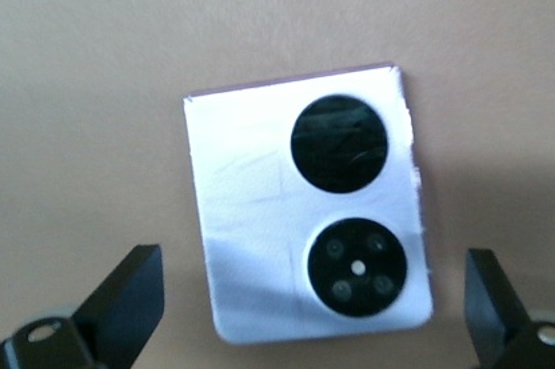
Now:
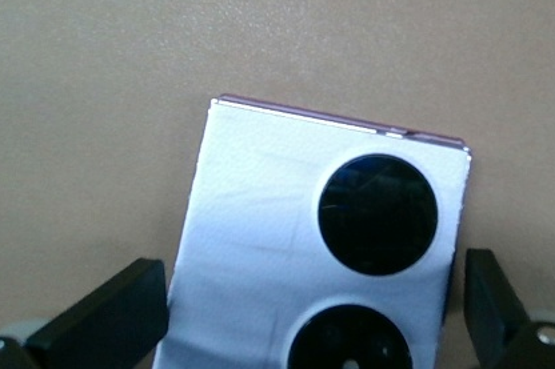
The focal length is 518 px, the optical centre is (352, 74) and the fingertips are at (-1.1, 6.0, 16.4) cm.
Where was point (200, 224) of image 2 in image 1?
[208, 198]
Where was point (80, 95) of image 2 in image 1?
[110, 101]
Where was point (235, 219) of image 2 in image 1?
[233, 185]
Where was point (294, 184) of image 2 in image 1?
[268, 143]
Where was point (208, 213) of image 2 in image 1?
[212, 188]
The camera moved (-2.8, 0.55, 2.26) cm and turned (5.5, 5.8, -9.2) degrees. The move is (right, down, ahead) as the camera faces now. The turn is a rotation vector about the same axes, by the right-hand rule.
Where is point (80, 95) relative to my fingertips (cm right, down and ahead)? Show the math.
Match in image 1: (110, 101)
Lens distortion: small
Without the rotation = (110, 101) rotated by (-5.5, -5.8, 9.2) degrees = (36, 108)
Shift in x = 36 − 80 = -44 px
Pixels from centre = 36 − 352 = -316 px
Depth = (focal length × move right − pixels from centre × move ahead) ÷ shift = (518 × (-2.8) − (-316) × 2.26) ÷ (-44) = (-1450.4 − (-714.16)) ÷ (-44) = -736.24 ÷ (-44) = 16.7 cm
Right of the camera = (x − centre x) × depth ÷ focal length = (80 − 352) × 16.7 ÷ 518 = -8.8 cm
Down from the camera = (y − centre y) × depth ÷ focal length = (95 − 74) × 16.7 ÷ 518 = 0.7 cm
From the fingertips = (right, down, depth) − fingertips = (-8.8, 0.7, 16.7) − (-1.1, 6.0, 16.4) = (-7.7, -5.3, 0.3) cm
Between the fingers? no
